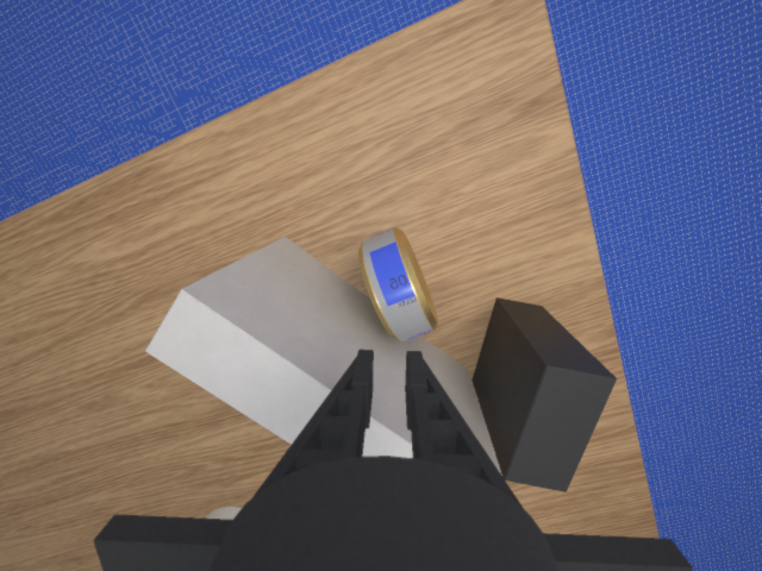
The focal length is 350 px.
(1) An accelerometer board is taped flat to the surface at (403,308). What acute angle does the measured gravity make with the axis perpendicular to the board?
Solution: 7 deg
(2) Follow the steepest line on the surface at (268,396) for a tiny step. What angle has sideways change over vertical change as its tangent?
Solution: 90 deg
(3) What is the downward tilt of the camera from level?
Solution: 72 deg
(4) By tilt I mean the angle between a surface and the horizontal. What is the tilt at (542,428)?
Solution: 0 deg
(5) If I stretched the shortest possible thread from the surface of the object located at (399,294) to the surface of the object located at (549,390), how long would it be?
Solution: 5.4 cm
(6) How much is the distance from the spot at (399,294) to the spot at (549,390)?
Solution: 10.7 cm
